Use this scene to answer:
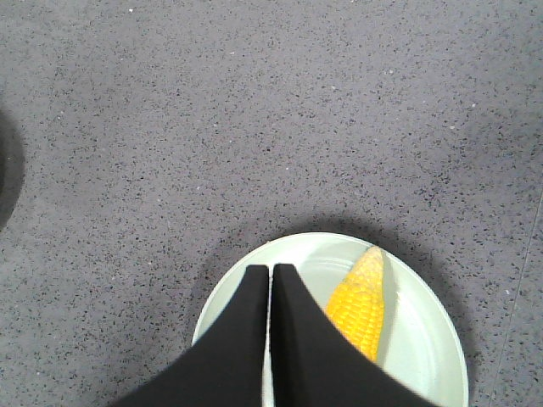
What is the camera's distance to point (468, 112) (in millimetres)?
356

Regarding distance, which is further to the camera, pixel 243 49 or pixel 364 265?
pixel 243 49

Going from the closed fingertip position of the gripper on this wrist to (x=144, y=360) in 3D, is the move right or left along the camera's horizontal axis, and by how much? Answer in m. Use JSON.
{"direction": "left", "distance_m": 0.107}

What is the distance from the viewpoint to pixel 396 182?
0.352 metres

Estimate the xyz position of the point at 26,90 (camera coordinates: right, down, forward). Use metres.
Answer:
(-0.272, -0.112, 0.469)

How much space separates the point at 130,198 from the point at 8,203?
0.442 feet

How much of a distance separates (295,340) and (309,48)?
370mm

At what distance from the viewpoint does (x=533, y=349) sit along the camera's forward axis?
0.987ft

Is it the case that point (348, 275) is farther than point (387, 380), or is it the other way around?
point (348, 275)

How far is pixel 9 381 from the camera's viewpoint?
376mm

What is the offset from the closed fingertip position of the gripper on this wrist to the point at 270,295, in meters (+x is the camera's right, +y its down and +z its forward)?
(0.000, -0.005, -0.021)

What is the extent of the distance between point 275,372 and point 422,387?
244 millimetres

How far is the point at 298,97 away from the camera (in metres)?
0.394

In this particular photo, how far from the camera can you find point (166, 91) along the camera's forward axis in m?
0.430

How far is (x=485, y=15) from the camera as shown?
378 mm

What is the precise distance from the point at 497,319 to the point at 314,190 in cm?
16.9

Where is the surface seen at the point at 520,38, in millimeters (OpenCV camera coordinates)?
(216, -133, 365)

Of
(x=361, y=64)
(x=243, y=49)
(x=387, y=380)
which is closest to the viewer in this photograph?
(x=387, y=380)

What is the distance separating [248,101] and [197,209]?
115mm

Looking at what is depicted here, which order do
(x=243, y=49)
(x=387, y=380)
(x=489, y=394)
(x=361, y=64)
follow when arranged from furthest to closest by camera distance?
(x=243, y=49) → (x=361, y=64) → (x=489, y=394) → (x=387, y=380)

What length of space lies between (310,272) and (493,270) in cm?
13.8

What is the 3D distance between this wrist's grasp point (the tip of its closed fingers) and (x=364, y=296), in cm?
18.8

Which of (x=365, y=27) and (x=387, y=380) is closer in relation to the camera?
(x=387, y=380)

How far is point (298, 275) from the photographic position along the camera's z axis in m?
0.105

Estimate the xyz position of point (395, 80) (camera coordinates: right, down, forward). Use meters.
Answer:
(0.112, -0.100, 0.378)

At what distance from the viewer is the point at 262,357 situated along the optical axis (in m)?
0.072

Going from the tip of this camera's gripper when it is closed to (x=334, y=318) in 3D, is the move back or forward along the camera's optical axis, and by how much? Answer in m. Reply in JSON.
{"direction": "forward", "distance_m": 0.176}
